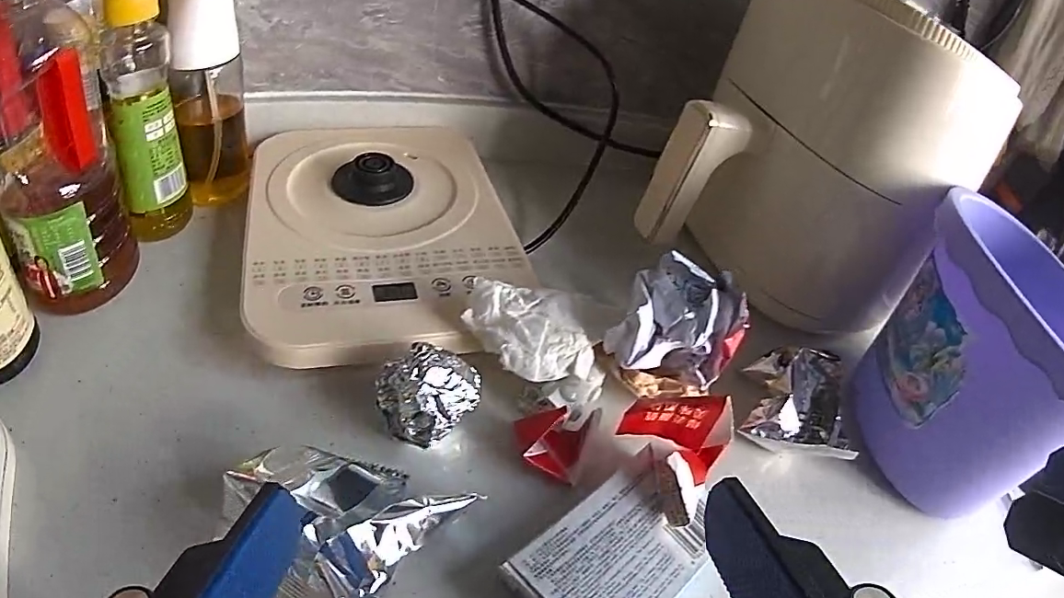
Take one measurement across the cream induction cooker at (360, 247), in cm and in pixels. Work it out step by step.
Actual size ~ 16.9 cm
Edges: (244, 250), (520, 244)
Apparent size = sqrt((520 - 244)**2 + (250 - 244)**2) = 276 px
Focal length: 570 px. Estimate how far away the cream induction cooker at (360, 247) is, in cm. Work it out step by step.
Depth = focal length * actual size / apparent size = 570 * 16.9 / 276 = 34.9 cm
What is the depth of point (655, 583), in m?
0.22
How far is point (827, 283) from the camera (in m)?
0.35
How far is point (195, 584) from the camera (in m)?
0.07
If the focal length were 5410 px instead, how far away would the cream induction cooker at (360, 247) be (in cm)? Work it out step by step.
Depth = focal length * actual size / apparent size = 5410 * 16.9 / 276 = 331.3 cm
